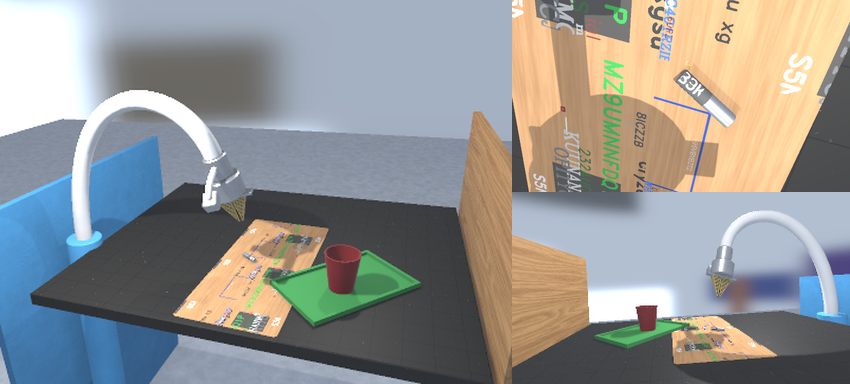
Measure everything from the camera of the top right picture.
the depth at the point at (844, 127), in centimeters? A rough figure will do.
The distance between the lens and the point at (844, 127) is 22 centimeters.
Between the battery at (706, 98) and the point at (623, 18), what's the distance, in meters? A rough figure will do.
The distance from the battery at (706, 98) to the point at (623, 18) is 0.07 meters.
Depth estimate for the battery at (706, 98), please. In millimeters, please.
Relative to the camera, the battery at (706, 98) sits at a depth of 228 millimeters.
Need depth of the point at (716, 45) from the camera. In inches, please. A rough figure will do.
From the viewpoint of this photo, the point at (716, 45) is 9 inches away.
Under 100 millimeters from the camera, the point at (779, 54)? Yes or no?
No
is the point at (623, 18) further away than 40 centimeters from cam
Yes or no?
No
